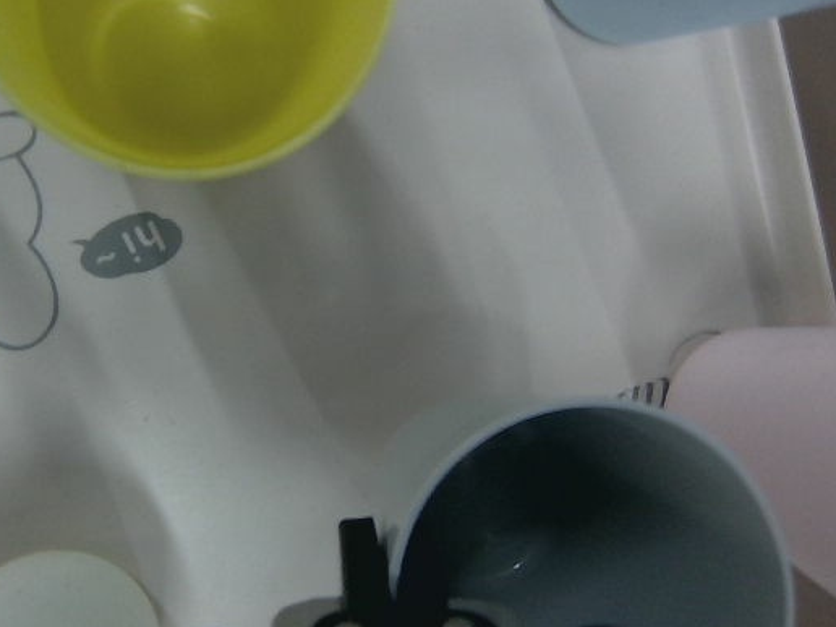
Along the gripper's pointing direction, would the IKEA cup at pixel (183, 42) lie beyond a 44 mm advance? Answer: yes
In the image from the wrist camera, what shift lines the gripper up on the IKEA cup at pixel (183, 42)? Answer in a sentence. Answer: Move 51 mm left and 121 mm up.
